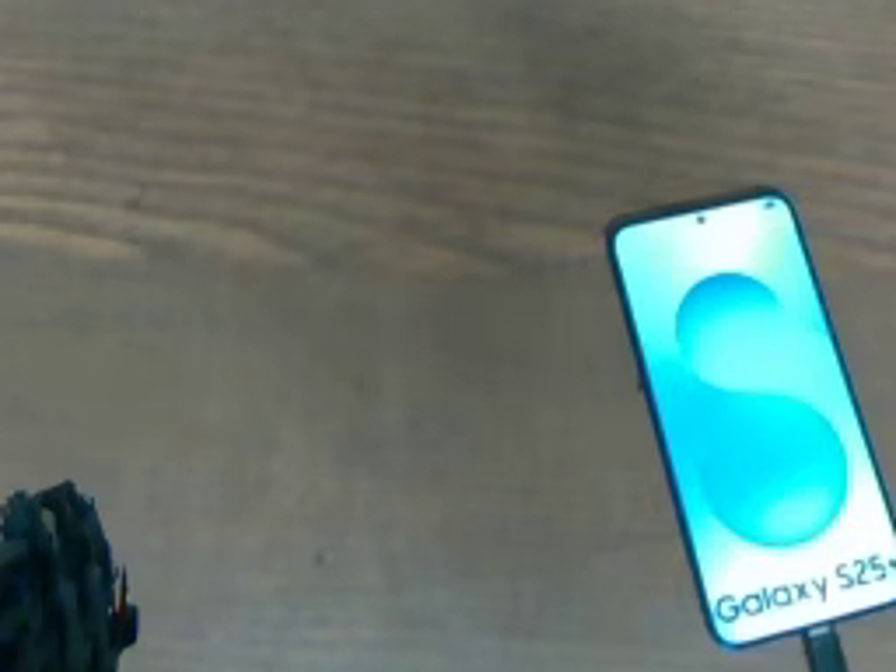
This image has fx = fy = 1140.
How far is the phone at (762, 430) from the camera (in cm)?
41.4
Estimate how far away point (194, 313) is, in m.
0.42
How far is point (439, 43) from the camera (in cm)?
47.3
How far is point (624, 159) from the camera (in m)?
0.46
